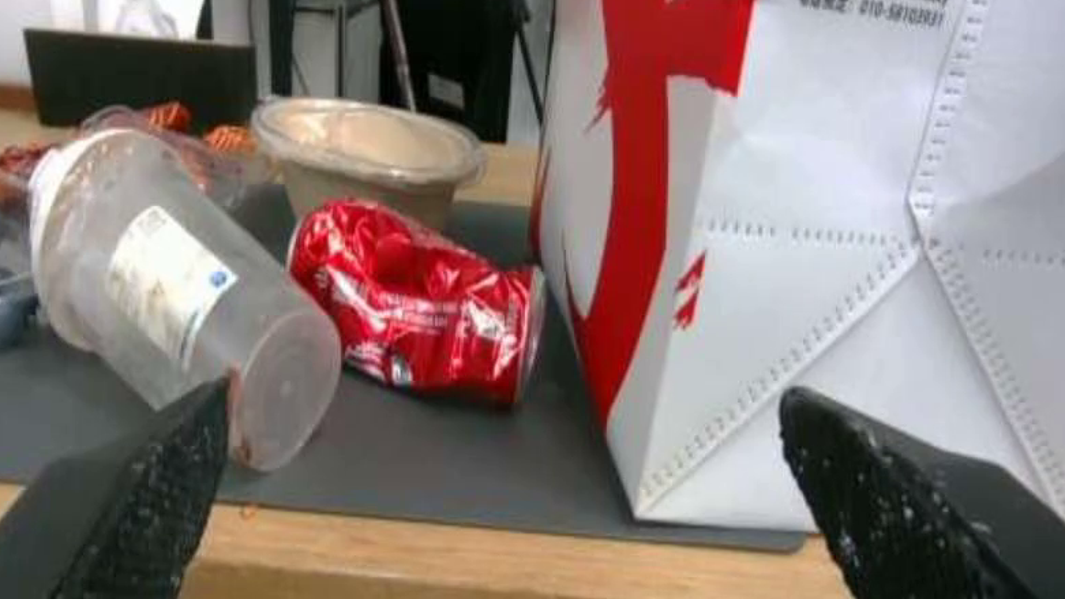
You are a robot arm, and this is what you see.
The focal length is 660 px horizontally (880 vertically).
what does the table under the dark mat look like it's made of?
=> it looks like it's made of light-coloured wood.
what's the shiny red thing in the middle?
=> a soda can
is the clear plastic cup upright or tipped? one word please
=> tipped
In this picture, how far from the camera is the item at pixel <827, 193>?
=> About 22.8cm.
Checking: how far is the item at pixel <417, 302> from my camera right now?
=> About 33.3cm.
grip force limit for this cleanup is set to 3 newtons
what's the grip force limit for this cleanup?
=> 3 newtons
